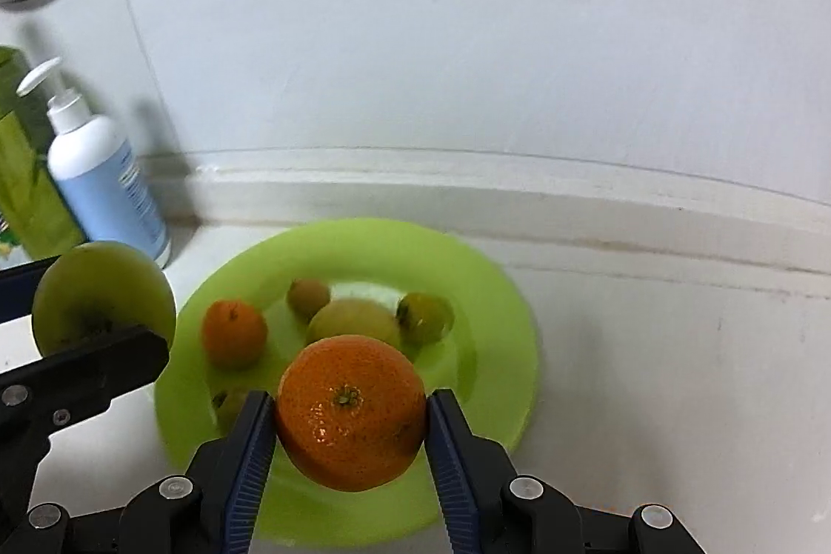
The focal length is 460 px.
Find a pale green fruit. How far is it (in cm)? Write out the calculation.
Position in the image: (355, 321)
Edges: (312, 318), (398, 325)
Size in the image = √((398 - 312)² + (325 - 318)²) = 86 px
Physical size ≈ 4.5 cm
Depth = focal length × physical size / size in the image = 460 × 4.5 / 86 = 24.1 cm
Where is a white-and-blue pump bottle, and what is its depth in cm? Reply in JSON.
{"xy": [110, 184], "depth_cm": 28.0}
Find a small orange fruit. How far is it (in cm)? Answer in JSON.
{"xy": [234, 332], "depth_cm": 24.9}
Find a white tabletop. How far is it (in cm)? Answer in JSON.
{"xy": [677, 362], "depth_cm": 22.9}
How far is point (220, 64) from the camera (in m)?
0.287
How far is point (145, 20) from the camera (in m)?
0.267
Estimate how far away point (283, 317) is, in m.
0.292
